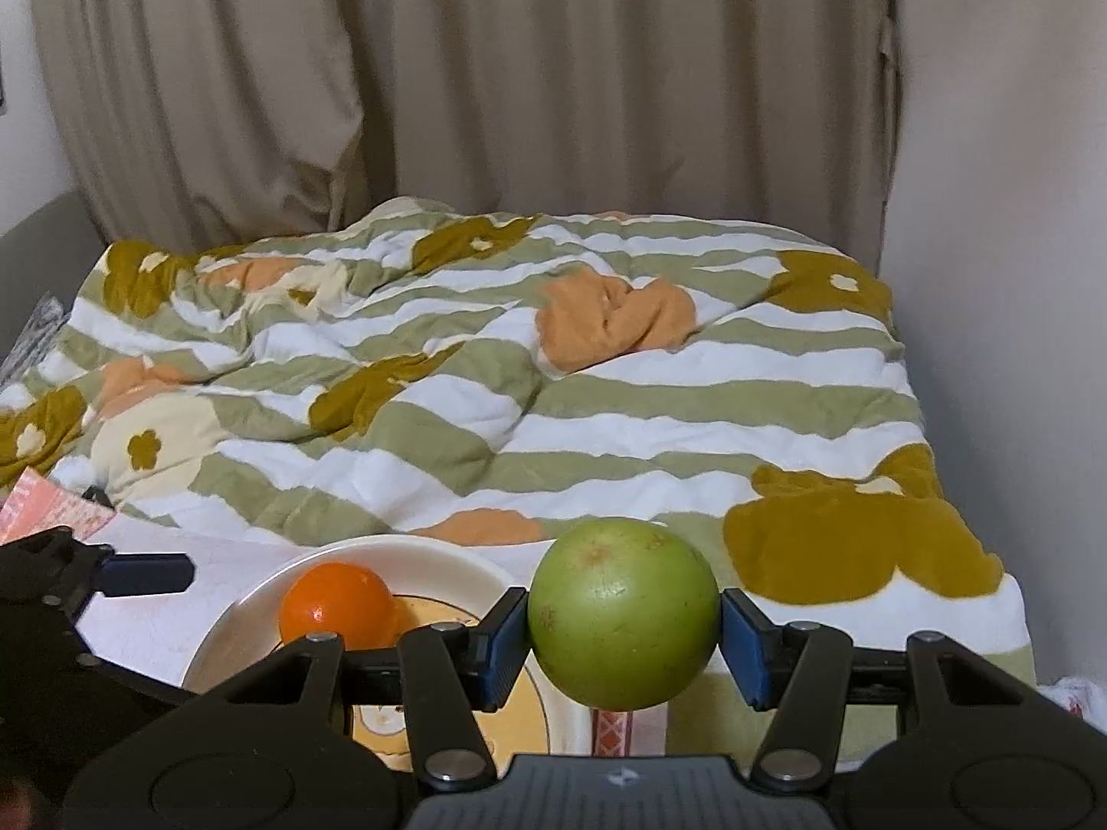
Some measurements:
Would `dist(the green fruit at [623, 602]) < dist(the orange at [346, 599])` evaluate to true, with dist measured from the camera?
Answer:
Yes
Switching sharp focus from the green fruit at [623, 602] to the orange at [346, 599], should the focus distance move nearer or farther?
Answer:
Farther
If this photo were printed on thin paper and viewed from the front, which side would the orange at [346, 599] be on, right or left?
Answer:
Left
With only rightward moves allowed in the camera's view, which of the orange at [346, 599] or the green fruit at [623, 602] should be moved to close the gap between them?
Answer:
The orange
